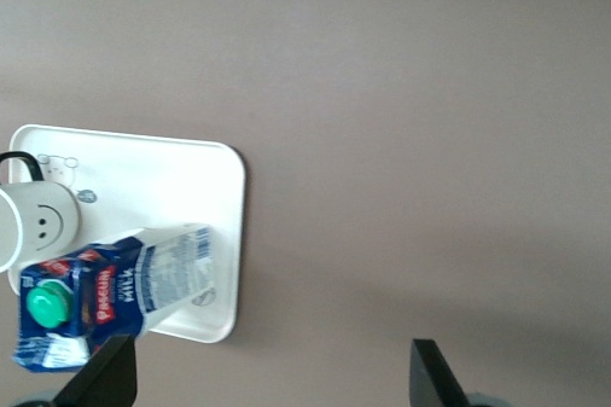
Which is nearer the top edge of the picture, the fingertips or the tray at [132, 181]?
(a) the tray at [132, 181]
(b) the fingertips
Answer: (a) the tray at [132, 181]
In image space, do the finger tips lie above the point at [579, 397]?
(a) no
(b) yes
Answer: (b) yes
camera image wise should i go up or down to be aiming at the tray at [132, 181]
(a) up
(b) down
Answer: (a) up
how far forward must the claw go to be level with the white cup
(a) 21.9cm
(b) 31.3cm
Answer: (b) 31.3cm
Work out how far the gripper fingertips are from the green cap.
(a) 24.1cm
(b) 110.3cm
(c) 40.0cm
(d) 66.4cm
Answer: (a) 24.1cm
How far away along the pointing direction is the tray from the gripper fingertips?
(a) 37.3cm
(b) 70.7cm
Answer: (a) 37.3cm
